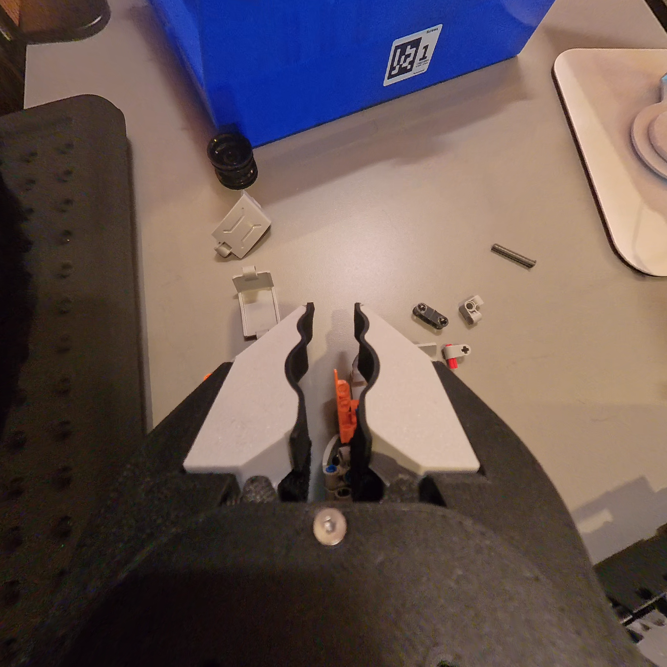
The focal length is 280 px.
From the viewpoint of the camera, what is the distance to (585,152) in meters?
0.229

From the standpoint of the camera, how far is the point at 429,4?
0.176 m

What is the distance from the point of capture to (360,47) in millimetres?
181

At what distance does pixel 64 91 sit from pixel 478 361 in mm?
376

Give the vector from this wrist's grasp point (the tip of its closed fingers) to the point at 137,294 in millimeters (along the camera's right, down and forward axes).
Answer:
(-130, -11, 32)

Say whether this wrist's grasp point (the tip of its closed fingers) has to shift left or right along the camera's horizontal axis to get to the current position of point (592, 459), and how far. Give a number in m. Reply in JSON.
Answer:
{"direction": "right", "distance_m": 0.160}

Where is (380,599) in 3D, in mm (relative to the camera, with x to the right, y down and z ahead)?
(7, 39, 41)

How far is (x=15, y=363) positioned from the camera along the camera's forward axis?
5.88 inches

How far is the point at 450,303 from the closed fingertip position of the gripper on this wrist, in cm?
9.2

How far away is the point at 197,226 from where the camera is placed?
199mm

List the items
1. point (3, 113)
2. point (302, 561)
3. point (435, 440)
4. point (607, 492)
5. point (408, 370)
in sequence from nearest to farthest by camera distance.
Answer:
point (302, 561) < point (435, 440) < point (408, 370) < point (607, 492) < point (3, 113)

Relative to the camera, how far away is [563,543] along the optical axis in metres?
0.051

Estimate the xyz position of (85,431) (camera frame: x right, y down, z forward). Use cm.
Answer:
(-12.8, 5.0, 14.4)

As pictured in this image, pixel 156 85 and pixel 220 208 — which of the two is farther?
pixel 156 85

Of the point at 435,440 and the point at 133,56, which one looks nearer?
the point at 435,440

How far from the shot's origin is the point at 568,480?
0.557ft

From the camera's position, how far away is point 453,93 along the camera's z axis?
0.243m

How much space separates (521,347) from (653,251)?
0.439 feet

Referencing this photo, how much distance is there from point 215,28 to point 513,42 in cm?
25.5

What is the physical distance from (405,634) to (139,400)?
0.169 metres

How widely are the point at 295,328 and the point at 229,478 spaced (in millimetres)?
61

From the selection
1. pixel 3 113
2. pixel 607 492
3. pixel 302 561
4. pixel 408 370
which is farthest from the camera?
pixel 3 113

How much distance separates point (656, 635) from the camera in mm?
111

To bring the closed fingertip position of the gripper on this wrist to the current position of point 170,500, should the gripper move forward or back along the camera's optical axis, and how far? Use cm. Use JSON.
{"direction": "back", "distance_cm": 9.6}

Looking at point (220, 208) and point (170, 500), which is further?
point (220, 208)

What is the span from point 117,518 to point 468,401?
0.085m

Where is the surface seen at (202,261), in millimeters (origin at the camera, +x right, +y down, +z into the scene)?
(-91, -50, 193)
